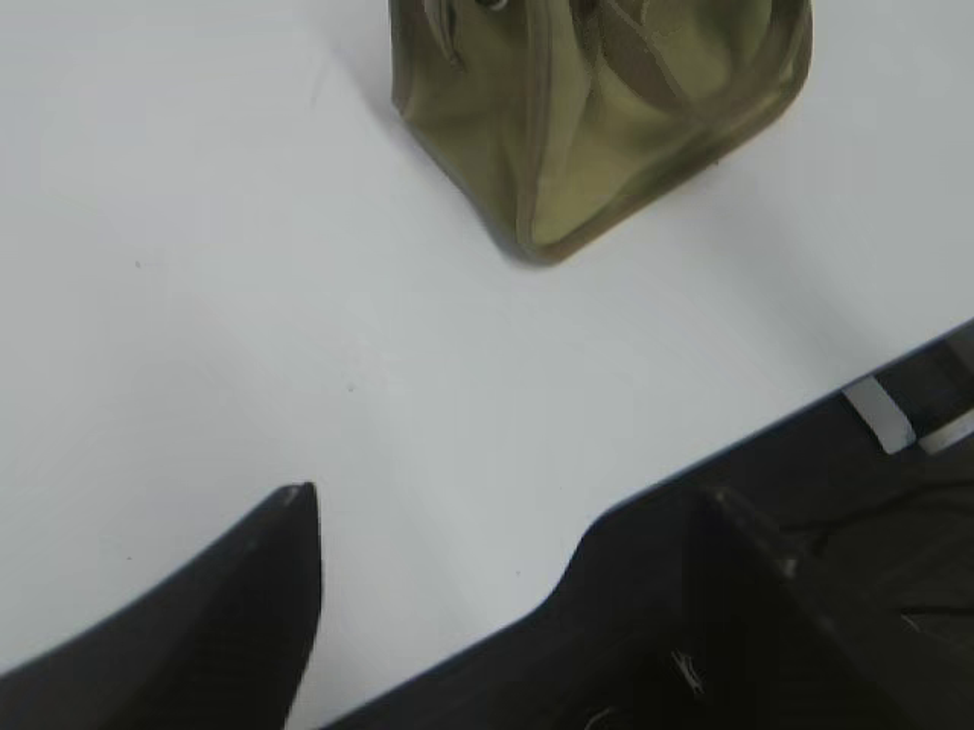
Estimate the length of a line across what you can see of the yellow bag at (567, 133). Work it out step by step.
Physical span ~ 20.2 cm
Edges: (411, 133), (757, 133)
Apparent span = 757 - 411 = 346 px
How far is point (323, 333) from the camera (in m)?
0.380
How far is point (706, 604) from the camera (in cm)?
10.8
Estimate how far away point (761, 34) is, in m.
0.376
